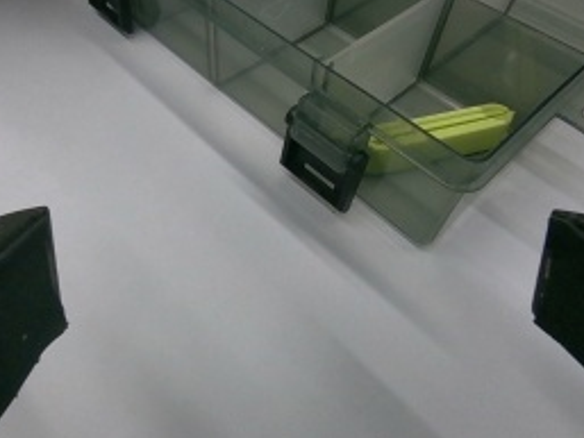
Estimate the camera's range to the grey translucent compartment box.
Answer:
15.0 centimeters
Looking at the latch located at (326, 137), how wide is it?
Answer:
2.8 centimeters
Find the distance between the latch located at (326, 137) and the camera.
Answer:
13.7 centimeters
